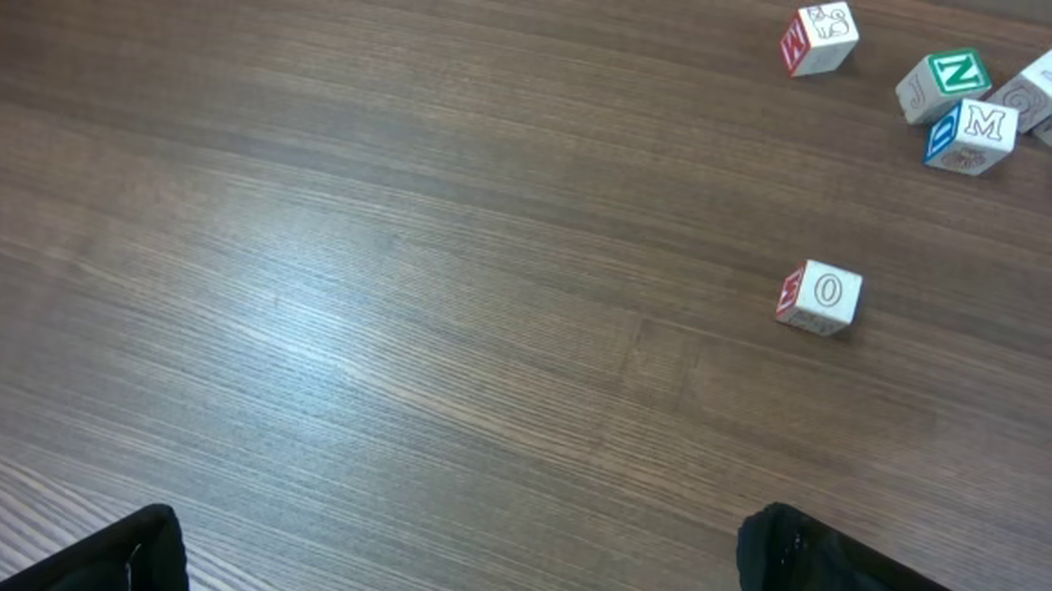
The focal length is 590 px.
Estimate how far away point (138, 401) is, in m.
0.368
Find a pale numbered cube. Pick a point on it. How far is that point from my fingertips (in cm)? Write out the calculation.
Where the fingertips would meet: at (466, 536), depth ≈ 9.5 cm
Pale numbered cube: at (973, 133), depth ≈ 35.3 cm
Ahead = object depth - fingertip depth = 35.3 - 9.5 = 25.8 cm
Right of the fingertips ≈ 30.4 cm
Down from the fingertips ≈ -15.2 cm
Distance = sqrt(ahead^2 + right^2 + down^2) = sqrt(25.8^2 + 30.4^2 + (-15.2)^2) = 42.7 cm
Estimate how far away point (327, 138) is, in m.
0.414
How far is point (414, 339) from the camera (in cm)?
36.9
